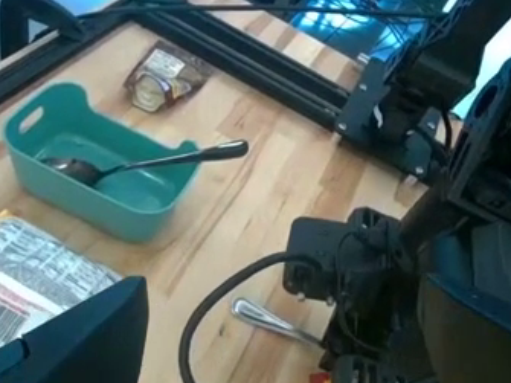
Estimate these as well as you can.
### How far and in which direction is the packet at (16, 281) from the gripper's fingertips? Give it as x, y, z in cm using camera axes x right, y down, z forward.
(-16.8, 2.8, 22.6)

